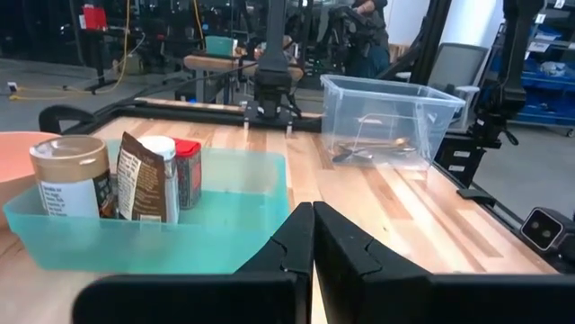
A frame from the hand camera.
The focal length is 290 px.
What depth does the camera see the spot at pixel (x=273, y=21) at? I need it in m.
About 0.677 meters.
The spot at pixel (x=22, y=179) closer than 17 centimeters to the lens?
No.
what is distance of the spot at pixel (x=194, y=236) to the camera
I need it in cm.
About 27.6 centimeters.
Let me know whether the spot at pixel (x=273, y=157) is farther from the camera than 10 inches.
Yes.
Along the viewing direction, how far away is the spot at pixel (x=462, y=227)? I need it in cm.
About 42.6 centimeters.
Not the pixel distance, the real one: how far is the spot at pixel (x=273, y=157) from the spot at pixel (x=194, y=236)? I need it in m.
About 0.191 meters.
